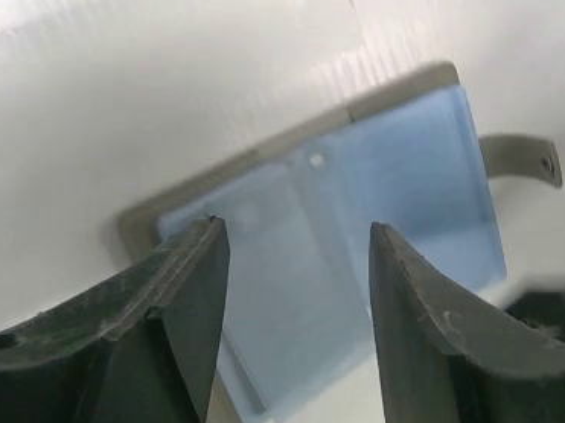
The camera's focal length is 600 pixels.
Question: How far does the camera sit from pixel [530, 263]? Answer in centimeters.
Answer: around 31.1 centimeters

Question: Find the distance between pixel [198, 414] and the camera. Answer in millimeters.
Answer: around 124 millimeters

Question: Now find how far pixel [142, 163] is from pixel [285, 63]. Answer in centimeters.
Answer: around 6.6 centimeters

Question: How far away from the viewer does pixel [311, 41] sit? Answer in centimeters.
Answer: around 23.0 centimeters

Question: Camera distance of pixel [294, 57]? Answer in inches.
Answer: around 9.0 inches

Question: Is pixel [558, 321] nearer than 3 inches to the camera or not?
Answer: no

